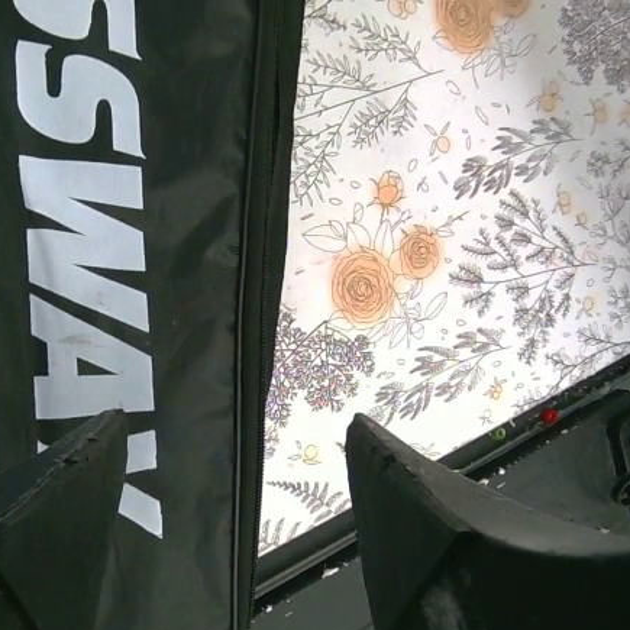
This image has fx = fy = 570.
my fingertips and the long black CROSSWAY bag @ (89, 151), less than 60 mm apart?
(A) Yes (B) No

(B) No

